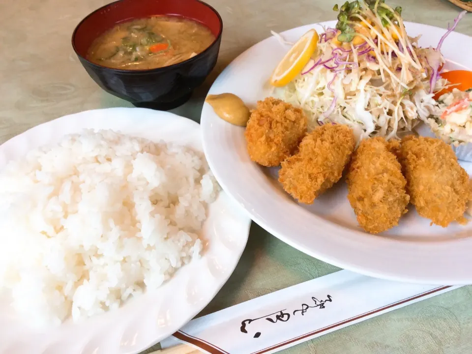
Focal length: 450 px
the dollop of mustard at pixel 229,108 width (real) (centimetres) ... 1.9
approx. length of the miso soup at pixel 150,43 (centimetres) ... 9.9
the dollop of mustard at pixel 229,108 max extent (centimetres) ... 3.3
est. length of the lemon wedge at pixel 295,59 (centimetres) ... 5.2
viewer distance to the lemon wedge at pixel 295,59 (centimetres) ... 33.8
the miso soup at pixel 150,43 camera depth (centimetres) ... 35.0
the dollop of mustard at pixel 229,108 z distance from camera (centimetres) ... 31.1
